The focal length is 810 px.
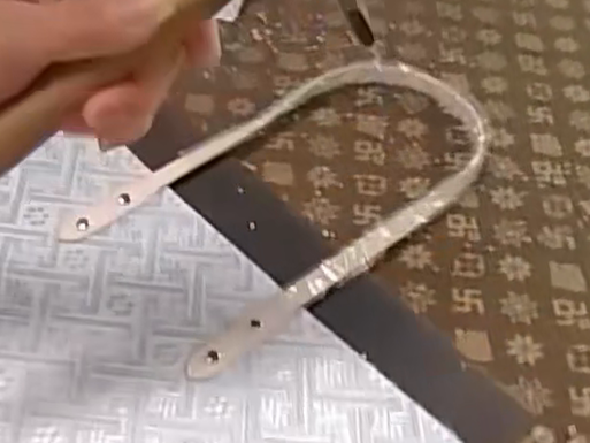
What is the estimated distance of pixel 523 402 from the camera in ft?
1.62

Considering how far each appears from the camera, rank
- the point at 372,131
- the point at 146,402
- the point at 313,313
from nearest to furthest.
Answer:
the point at 146,402, the point at 313,313, the point at 372,131

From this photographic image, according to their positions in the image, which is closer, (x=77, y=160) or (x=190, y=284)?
(x=190, y=284)

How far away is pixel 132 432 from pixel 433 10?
1.528 ft

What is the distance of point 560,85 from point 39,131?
490 millimetres

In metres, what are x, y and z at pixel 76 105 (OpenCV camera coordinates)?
(-0.088, -0.047, 0.326)

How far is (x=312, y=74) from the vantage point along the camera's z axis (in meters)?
0.67

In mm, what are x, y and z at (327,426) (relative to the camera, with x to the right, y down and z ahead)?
(18, 114, 453)

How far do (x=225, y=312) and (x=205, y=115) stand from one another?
18.5cm

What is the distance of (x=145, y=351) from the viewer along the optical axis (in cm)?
47.3

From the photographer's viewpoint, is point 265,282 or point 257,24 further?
point 257,24

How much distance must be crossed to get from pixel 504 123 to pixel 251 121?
20.6 centimetres

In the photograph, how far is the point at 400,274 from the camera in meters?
0.54

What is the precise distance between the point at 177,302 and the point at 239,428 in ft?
0.30

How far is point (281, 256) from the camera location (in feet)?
1.72

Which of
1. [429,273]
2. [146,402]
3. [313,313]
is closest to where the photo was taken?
[146,402]

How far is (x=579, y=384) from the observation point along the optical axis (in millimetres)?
506

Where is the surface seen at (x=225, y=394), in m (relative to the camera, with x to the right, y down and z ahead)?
(-0.040, 0.099, 0.460)

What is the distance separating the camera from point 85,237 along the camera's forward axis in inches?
20.49

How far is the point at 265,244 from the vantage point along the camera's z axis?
53.5 centimetres

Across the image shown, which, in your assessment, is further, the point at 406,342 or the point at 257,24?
the point at 257,24

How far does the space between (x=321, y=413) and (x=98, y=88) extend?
8.95 inches

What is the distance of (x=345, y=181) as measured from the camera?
59.9 cm
